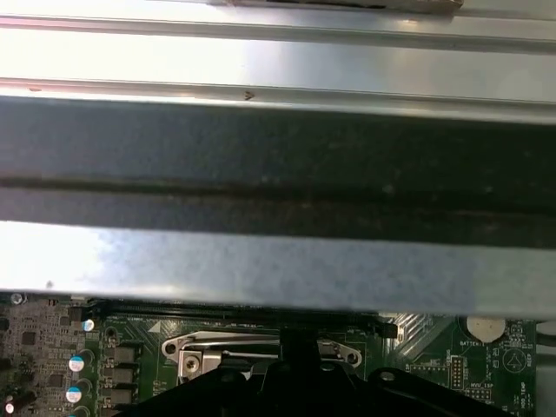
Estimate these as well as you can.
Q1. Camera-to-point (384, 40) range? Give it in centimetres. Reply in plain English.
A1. The distance between the lens and point (384, 40) is 21.6 cm.

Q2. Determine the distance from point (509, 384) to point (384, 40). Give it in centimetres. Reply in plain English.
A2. The 3D distance between point (509, 384) and point (384, 40) comes to 20.9 cm.

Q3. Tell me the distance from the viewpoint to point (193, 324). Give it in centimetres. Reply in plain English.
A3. From where the picture was taken, point (193, 324) is about 17.9 cm away.

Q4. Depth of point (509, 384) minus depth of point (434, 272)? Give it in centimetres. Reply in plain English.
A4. Along the viewing axis, point (509, 384) lies beyond point (434, 272) by 14.4 cm.

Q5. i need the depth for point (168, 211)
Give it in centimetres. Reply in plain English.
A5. The distance between the lens and point (168, 211) is 3.3 cm.

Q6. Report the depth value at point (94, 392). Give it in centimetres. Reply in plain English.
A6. Relative to the camera, point (94, 392) sits at a depth of 17.6 cm.

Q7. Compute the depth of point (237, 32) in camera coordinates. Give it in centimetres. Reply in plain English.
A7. The camera is separated from point (237, 32) by 21.5 cm.

